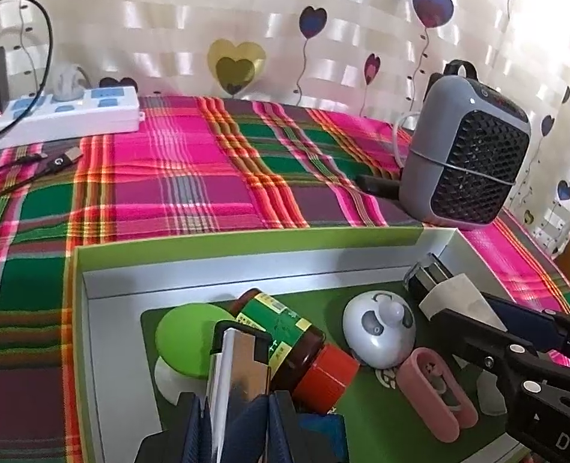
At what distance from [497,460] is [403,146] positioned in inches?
15.86

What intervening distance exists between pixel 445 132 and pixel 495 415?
0.20 meters

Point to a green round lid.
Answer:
(188,328)

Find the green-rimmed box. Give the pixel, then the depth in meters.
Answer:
(111, 284), 0.157 meters

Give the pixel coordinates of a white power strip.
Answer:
[21, 127]

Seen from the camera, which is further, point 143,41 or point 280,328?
point 143,41

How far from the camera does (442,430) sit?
0.473ft

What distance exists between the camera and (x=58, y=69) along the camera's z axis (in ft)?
1.04

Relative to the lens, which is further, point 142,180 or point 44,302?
point 142,180

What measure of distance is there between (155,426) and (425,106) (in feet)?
0.93

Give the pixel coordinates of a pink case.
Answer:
[438,394]

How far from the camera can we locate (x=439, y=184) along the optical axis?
277 mm

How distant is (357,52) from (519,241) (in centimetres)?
31.0

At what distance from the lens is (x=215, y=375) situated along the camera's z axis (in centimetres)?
11.1

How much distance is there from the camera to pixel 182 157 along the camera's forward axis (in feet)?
0.97

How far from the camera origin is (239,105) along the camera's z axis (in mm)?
433

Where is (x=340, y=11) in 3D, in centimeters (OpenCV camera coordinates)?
(8.0, -28.5, 41.1)

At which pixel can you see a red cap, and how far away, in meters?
[327,379], 0.131 meters

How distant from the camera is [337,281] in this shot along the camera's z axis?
0.703ft

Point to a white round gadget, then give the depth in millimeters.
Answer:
(379, 328), 171 millimeters

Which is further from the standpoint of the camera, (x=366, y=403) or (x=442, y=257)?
(x=442, y=257)

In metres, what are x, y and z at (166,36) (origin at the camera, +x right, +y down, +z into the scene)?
(-0.123, -0.230, 0.368)

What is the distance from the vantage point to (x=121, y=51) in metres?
0.36
